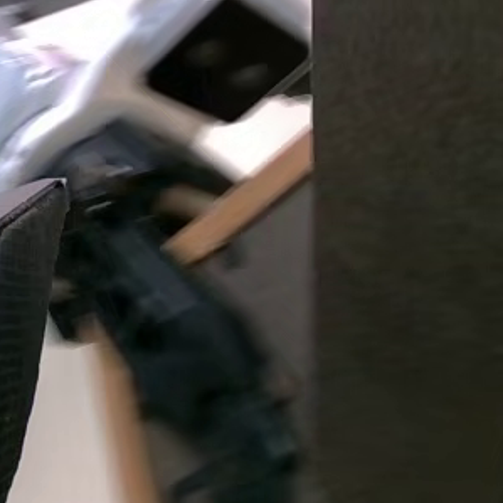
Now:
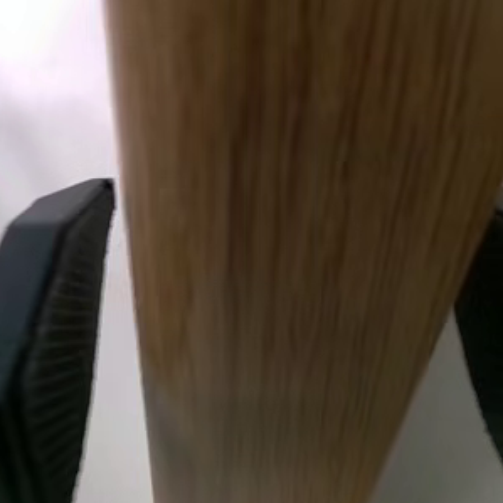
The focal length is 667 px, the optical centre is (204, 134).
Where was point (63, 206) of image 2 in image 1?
on the gripper
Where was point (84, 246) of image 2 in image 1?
on the gripper
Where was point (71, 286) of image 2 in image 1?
on the gripper
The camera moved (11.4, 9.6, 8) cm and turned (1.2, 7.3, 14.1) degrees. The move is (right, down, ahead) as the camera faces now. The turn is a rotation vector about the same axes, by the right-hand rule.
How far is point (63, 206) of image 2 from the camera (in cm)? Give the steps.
Same point in image 1: it moves with the camera, so can't triangulate
Estimated depth ≈ 8.4 cm
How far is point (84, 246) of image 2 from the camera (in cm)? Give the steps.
Same point in image 1: it moves with the camera, so can't triangulate
Estimated depth ≈ 8.0 cm
